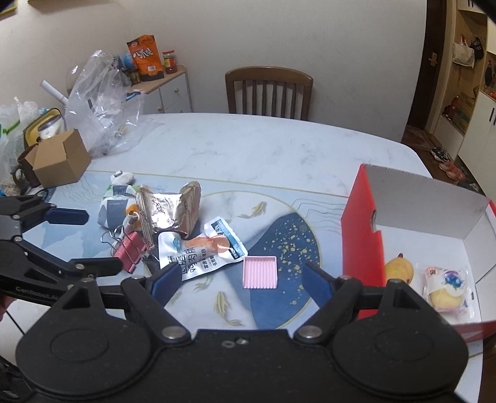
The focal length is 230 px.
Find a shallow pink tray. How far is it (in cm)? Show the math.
Location: (259, 269)
Edges: (243, 272), (277, 272)
Apparent size = 277 - 243 = 34 px
Actual size: about 4.4 cm
Distance from the camera = focal length * actual size / apparent size = 230 * 4.4 / 34 = 29.8 cm
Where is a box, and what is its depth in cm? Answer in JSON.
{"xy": [441, 224], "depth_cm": 28.7}
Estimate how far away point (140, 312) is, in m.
0.062
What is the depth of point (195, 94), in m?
1.216
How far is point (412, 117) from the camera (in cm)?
218.9
